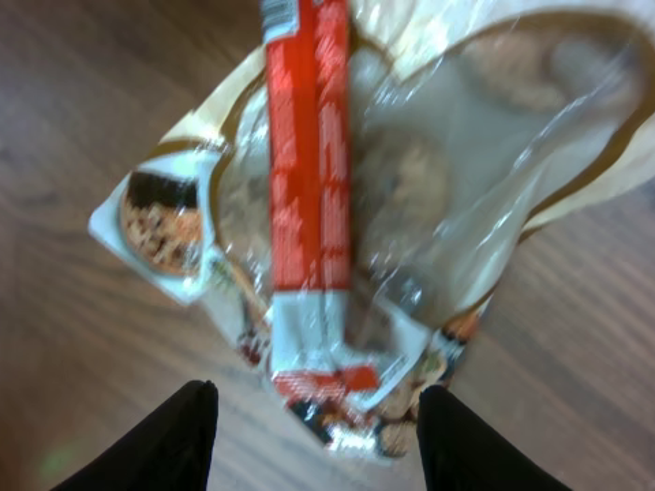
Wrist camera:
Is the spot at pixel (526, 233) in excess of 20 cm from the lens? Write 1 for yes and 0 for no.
0
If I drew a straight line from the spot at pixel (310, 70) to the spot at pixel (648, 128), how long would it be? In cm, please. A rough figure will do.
11 cm
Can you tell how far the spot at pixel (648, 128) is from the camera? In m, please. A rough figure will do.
0.14 m
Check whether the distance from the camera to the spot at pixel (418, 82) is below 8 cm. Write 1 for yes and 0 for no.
0
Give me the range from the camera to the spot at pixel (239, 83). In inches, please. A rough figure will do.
6 in
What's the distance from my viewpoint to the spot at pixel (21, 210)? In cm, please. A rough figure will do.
23 cm
